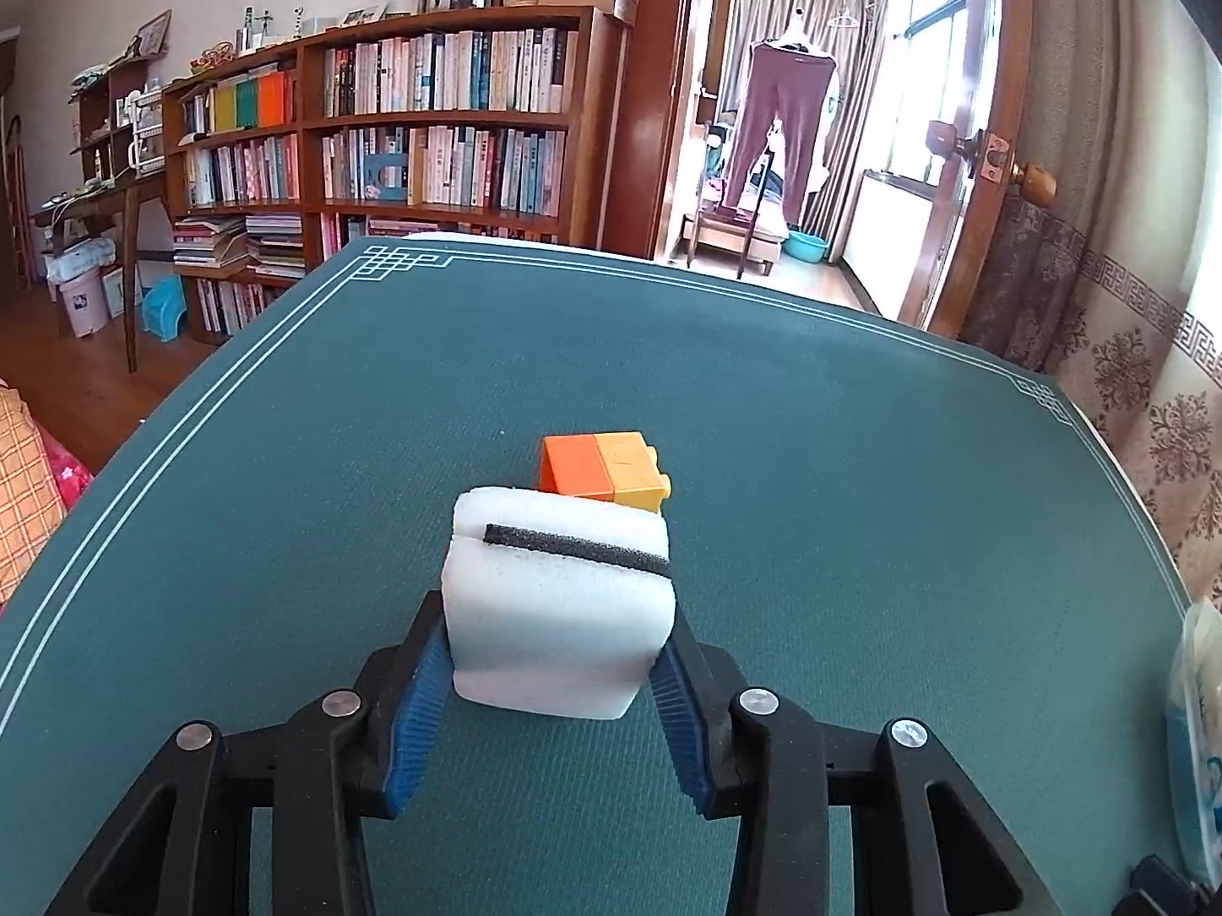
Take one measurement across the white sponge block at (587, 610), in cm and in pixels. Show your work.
Actual span: about 4.5 cm
Edges: (440, 586), (673, 625)
Span in pixels = sqrt((673 - 440)^2 + (625 - 586)^2) = 236 px
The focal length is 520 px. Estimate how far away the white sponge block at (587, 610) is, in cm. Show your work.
Depth = focal length * actual span / span in pixels = 520 * 4.5 / 236 = 9.9 cm
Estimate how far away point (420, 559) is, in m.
0.19
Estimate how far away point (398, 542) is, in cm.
19.4
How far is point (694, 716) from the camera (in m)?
0.08
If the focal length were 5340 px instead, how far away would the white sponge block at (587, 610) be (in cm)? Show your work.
Depth = focal length * actual span / span in pixels = 5340 * 4.5 / 236 = 101.8 cm
